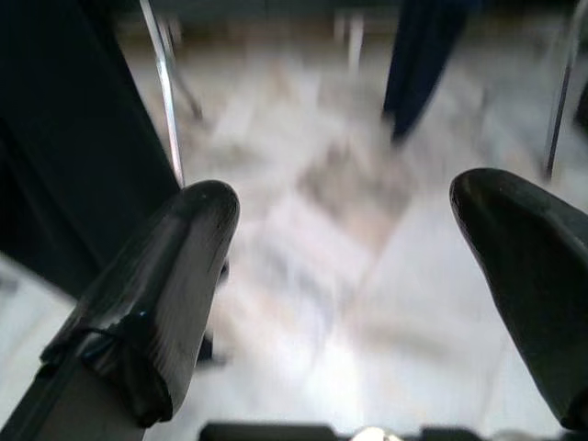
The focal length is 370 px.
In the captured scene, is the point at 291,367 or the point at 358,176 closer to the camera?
the point at 291,367

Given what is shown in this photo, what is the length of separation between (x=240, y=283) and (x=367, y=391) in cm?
35.2

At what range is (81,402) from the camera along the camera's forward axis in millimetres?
62

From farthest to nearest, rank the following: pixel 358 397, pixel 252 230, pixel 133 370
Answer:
pixel 252 230 > pixel 358 397 > pixel 133 370

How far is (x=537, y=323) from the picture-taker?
2.81 inches

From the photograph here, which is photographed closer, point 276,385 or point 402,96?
point 276,385

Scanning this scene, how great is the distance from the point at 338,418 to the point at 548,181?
0.909m

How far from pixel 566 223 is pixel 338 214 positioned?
0.912 metres

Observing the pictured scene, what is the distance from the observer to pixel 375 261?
34.91 inches

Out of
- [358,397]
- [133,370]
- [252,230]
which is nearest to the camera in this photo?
[133,370]

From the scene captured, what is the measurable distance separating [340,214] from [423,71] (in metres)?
0.399

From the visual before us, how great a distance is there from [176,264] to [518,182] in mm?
76

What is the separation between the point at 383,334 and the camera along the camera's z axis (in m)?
0.779

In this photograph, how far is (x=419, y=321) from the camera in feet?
2.627

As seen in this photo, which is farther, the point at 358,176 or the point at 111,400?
the point at 358,176

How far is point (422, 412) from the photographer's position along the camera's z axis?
0.685 metres

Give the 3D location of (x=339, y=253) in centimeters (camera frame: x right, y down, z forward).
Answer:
(10.5, 9.2, 89.9)

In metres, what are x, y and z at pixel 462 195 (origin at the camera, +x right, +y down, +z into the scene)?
(0.042, -0.005, 0.093)

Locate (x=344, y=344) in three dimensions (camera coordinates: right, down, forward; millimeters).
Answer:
(101, 270, 765)

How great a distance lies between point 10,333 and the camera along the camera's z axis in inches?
29.87

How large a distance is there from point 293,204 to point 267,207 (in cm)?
7.0

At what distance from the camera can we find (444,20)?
825 millimetres

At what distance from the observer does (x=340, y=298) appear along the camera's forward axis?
82.8 cm
